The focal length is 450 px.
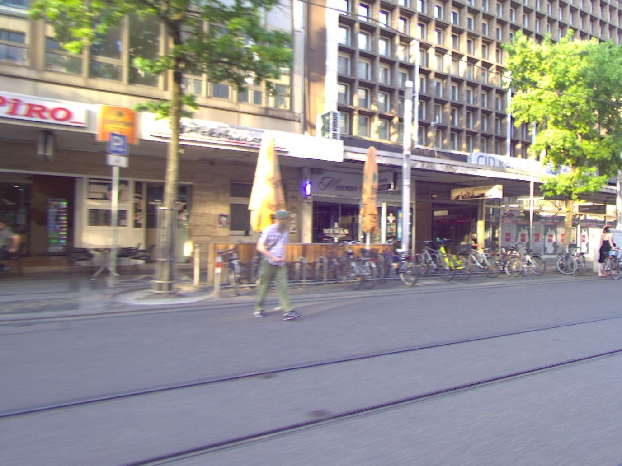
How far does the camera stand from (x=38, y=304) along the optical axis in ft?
26.1

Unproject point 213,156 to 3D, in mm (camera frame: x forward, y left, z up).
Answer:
(13951, 2961, 2270)

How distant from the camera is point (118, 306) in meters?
7.99

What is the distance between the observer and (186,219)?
14.1m

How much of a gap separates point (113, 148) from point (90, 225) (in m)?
3.55

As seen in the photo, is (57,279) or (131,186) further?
(131,186)

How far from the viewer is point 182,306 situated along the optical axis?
26.4 feet

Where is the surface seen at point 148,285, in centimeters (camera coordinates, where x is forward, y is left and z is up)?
(961, 337, -105)

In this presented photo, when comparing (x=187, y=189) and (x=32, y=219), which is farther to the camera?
(x=32, y=219)

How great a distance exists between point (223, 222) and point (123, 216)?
110 inches

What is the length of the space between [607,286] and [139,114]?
12607mm

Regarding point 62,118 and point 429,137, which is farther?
point 429,137

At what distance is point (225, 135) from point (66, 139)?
3.90 m

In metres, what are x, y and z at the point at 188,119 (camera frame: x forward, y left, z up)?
(10.85, 2.88, 2.59)

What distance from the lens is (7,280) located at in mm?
10217

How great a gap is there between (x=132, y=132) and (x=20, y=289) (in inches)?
152

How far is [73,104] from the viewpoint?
9855 millimetres

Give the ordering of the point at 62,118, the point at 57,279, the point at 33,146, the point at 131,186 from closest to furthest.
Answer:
the point at 62,118
the point at 57,279
the point at 33,146
the point at 131,186

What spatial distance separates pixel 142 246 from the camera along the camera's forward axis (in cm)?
1187

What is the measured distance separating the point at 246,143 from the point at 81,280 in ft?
16.2

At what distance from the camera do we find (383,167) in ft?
51.2

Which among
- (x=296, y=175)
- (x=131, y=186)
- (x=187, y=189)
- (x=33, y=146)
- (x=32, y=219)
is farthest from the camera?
(x=32, y=219)

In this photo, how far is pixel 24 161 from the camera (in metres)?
11.8
